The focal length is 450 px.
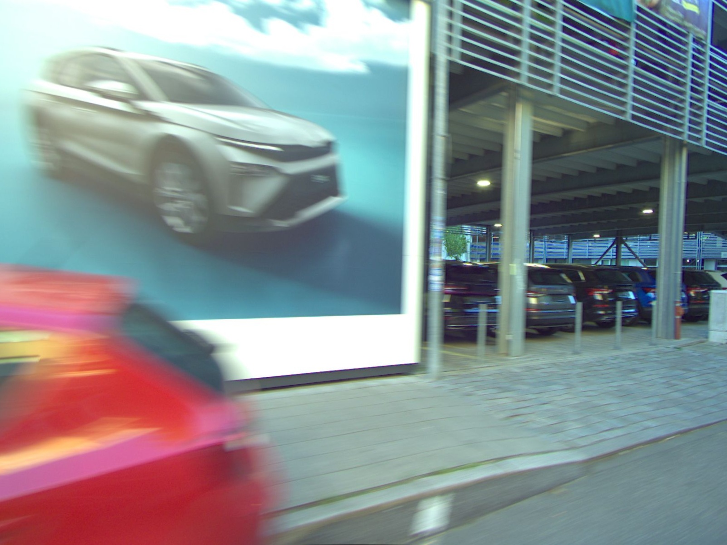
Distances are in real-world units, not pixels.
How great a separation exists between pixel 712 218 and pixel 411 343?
97.8ft

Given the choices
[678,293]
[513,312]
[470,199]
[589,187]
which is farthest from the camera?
[470,199]

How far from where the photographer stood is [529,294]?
31.3 ft

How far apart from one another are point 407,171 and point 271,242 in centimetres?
205

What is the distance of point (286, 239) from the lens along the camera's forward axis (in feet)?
16.9

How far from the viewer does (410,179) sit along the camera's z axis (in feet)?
19.4

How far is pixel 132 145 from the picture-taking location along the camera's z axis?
4299mm

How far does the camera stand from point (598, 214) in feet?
92.5

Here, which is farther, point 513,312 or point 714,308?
point 714,308

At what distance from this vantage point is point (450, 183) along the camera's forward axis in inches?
850

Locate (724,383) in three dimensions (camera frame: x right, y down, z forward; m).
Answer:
(5.15, 1.52, 6.43)

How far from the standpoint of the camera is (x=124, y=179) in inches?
167

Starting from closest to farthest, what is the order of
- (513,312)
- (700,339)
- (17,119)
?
(17,119) < (513,312) < (700,339)

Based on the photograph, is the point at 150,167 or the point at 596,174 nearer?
the point at 150,167

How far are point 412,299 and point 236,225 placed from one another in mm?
2488

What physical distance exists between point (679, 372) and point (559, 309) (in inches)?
113

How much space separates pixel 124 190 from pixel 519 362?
5.81 meters

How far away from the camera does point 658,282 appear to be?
10.6m

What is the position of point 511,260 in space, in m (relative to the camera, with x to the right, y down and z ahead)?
(2.53, -0.21, 7.68)

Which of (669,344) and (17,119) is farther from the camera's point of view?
(669,344)

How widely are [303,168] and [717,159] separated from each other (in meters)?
14.9

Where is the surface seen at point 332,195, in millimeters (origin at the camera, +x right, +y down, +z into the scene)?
(-373, -899, 5450)

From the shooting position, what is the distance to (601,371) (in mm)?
6768
